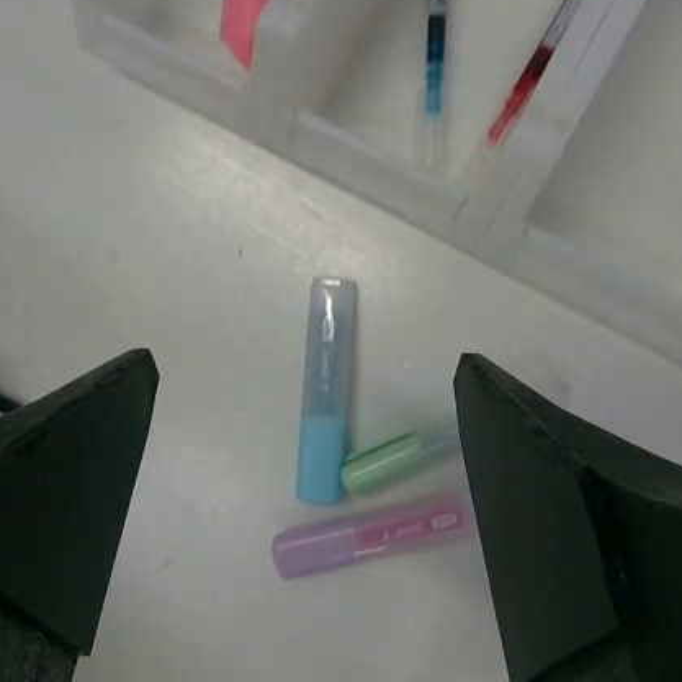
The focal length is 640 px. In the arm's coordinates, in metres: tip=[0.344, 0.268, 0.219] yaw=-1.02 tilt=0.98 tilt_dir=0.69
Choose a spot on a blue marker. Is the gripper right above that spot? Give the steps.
Blue marker: pixel (332, 301)
Where the gripper would land: (392, 356)
Offset right in the picture ≈ -0.031 m
Offset up in the picture ≈ 0.028 m
Picture right, in the arm's axes = (cos(yaw), sin(yaw)) = (cos(-1.02), sin(-1.02)) = (0.523, -0.852)
Picture up, in the arm's axes = (-sin(yaw), cos(yaw)) = (0.852, 0.523)
Move = offset right × picture right + offset up × picture up = -0.031 × (0.523, -0.852) + 0.028 × (0.852, 0.523) = (0.008, 0.041) m
Target = tip + move = (0.344, 0.268) + (0.008, 0.041) = (0.352, 0.309) m
Length of the move = √(0.008² + 0.041²) = 0.042 m
Lined up (within 0.02 m)? 0.042 ≥ 0.02, so no
